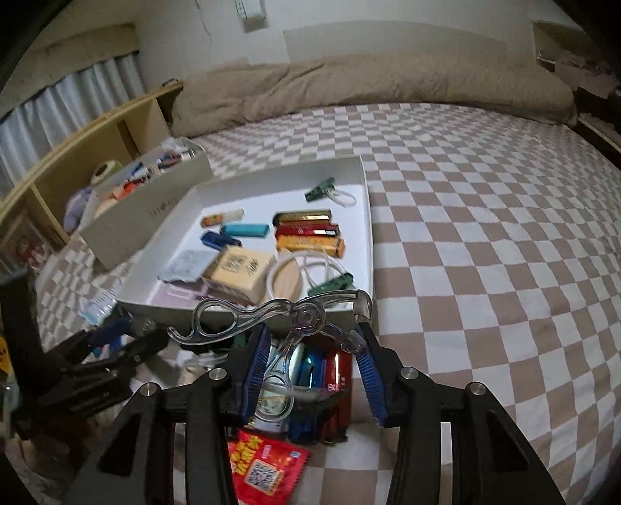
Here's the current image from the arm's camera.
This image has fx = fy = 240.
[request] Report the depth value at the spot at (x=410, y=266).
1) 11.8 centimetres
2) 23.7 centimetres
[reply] 2)
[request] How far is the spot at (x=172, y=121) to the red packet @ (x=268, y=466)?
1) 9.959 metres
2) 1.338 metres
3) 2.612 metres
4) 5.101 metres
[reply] 2)
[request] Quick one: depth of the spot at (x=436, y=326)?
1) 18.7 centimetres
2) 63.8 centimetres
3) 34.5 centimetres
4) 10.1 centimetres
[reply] 1)
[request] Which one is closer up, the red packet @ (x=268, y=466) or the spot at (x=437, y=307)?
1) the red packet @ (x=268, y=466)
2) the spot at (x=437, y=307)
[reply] 1)
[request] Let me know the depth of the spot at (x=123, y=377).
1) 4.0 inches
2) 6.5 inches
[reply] 1)
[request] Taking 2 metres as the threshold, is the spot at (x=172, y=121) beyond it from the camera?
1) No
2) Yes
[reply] 1)
